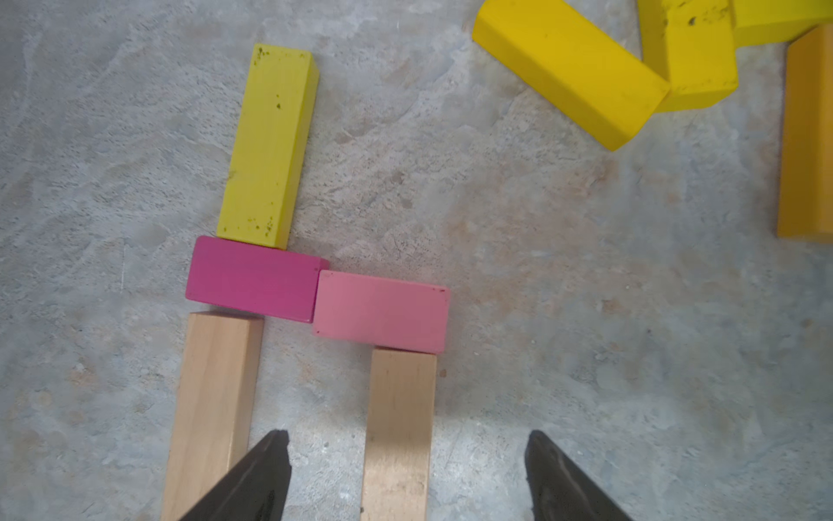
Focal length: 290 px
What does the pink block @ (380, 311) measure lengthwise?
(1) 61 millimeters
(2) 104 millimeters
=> (1) 61 millimeters
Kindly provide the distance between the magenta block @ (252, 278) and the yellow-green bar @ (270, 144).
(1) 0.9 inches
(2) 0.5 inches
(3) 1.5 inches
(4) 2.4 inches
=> (4) 2.4 inches
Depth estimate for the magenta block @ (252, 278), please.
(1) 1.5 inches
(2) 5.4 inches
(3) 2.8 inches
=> (2) 5.4 inches
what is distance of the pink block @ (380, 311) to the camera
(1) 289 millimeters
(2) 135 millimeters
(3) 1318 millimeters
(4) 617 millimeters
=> (2) 135 millimeters
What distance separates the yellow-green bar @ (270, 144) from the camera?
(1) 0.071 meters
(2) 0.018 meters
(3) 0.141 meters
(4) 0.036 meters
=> (3) 0.141 meters
